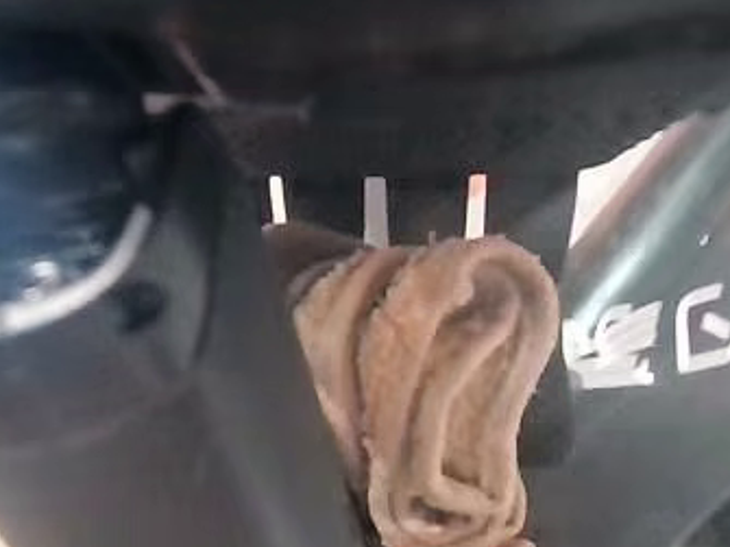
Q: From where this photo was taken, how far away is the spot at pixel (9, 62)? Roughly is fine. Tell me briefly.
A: Depth: 52 millimetres.
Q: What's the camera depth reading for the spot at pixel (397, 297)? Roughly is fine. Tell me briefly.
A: About 74 millimetres.
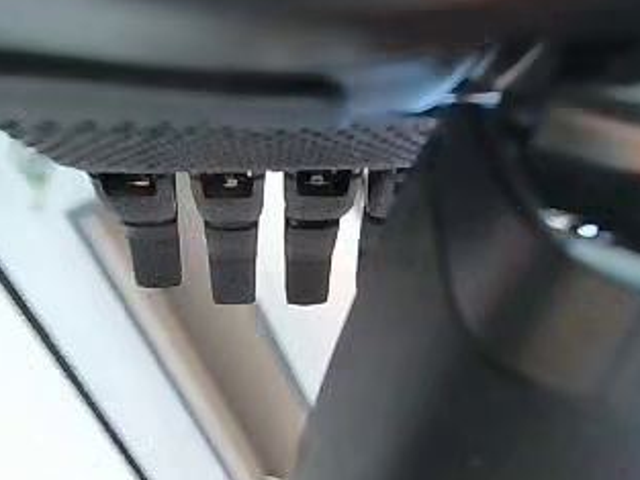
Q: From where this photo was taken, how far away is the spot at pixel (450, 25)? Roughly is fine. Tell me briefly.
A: Depth: 53 millimetres.
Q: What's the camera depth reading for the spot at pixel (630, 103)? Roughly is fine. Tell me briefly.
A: About 55 millimetres.
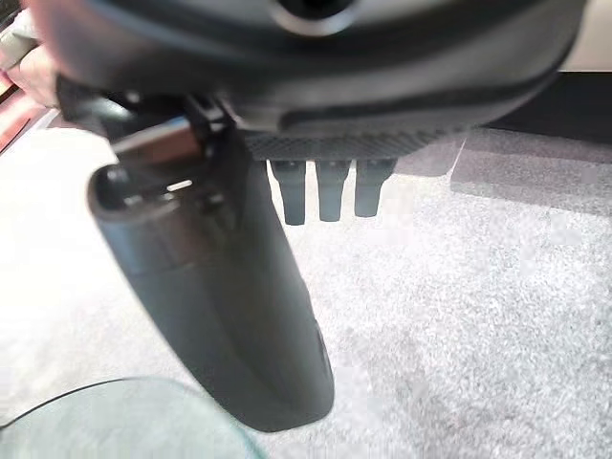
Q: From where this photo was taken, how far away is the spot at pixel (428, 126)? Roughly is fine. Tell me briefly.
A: Depth: 61 millimetres.
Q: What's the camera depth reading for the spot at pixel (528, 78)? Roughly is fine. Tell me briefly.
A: About 52 millimetres.
